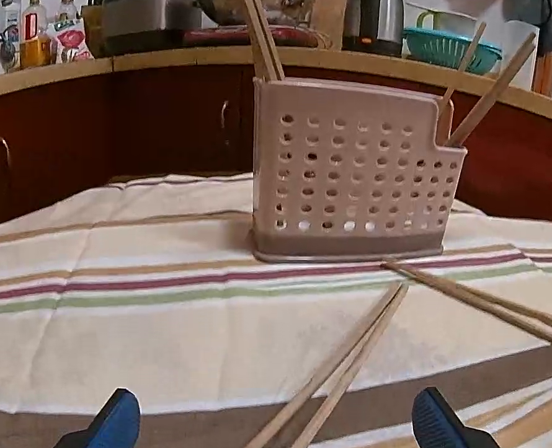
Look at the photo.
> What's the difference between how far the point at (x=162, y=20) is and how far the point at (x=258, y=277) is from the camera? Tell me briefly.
640 millimeters more distance.
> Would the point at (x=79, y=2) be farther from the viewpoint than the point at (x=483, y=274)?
Yes.
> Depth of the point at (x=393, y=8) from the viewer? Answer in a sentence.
It's roughly 768 millimeters from the lens.
